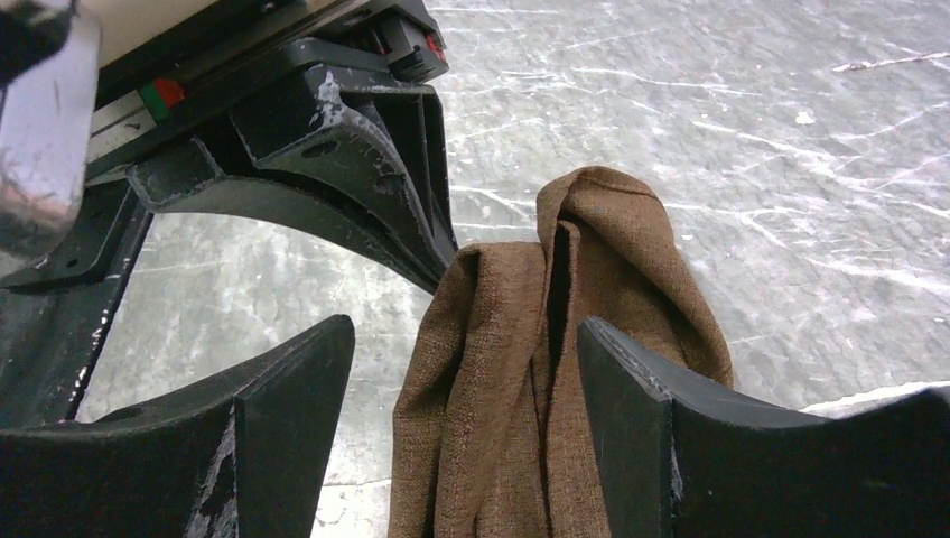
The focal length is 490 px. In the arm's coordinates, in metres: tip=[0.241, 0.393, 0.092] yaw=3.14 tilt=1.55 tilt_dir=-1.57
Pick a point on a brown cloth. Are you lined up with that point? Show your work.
Brown cloth: at (496, 476)
Where the gripper would land if it went straight down: (469, 344)
Offset right in the image: about 0.004 m
Offset up in the image: about -0.026 m
Image right, in the arm's axes = (cos(yaw), sin(yaw)) = (cos(3.14), sin(3.14)) = (-1.000, 0.002)
Image up, in the arm's axes = (-sin(yaw), cos(yaw)) = (-0.002, -1.000)
Move = offset right * image right + offset up * image up = 0.004 * (-1.000, 0.002) + (-0.026) * (-0.002, -1.000) = (-0.004, 0.026) m
Goal = tip + move = (0.241, 0.393) + (-0.004, 0.026) = (0.237, 0.419) m
Length of the move = sqrt((-0.004)^2 + 0.026^2) = 0.026 m
Lined up (within 0.02 m)? 0.026 >= 0.02, so no
